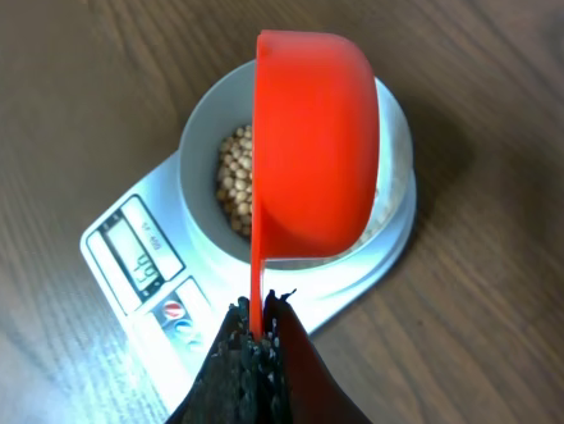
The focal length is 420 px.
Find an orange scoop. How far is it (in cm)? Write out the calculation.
Location: (316, 150)
Edge pixels: (253, 184), (375, 187)
Apparent size = sqrt((375 - 253)^2 + (187 - 184)^2) = 122 px
Actual size ≈ 2.8 cm
Depth = focal length * actual size / apparent size = 420 * 2.8 / 122 = 9.6 cm
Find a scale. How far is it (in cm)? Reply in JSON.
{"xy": [170, 281], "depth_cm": 27.7}
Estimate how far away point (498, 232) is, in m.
0.256
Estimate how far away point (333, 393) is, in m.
0.060
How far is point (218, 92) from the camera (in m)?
0.234
